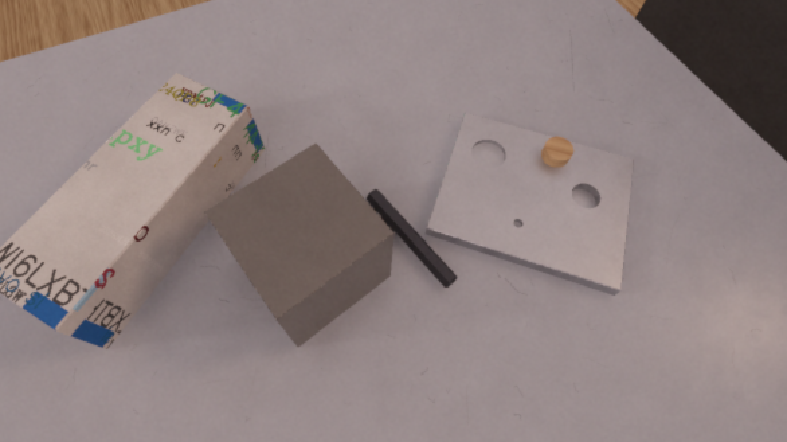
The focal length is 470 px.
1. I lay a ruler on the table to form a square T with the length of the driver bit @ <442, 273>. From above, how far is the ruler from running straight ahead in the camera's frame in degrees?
50
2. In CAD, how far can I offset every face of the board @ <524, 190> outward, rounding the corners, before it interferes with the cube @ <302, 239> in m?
0.030
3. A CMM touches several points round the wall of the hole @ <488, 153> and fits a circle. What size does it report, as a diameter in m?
0.020
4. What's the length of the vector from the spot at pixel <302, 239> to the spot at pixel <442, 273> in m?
0.081
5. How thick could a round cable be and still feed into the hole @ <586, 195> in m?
0.016
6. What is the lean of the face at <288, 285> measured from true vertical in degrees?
90
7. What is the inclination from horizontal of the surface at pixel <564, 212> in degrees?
0
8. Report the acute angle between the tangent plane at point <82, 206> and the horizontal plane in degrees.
0
